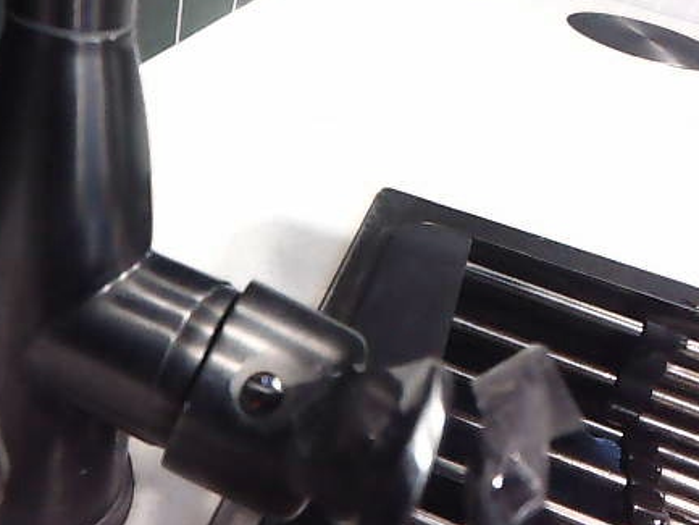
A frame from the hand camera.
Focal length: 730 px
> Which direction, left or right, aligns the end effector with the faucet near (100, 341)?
Should be left.
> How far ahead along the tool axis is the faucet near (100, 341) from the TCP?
About 5.4 cm along the axis.
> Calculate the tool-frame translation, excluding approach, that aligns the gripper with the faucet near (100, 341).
You'd move 3.3 cm left and 2.8 cm down.
